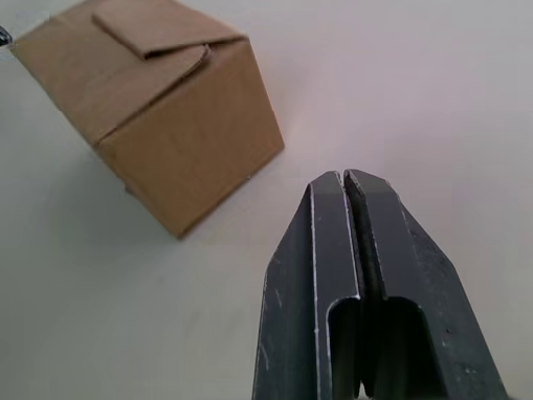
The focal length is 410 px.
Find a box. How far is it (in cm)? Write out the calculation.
Location: (155, 82)
Edges: (91, 145), (228, 27)
Span in the image = √((228 − 91)² + (145 − 27)²) = 181 px
Actual span ≈ 6.8 cm
Depth = focal length × actual span ÷ span in the image = 410 × 6.8 ÷ 181 = 15.4 cm
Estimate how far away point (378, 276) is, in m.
0.06
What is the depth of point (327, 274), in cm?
6.1
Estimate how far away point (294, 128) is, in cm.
21.5
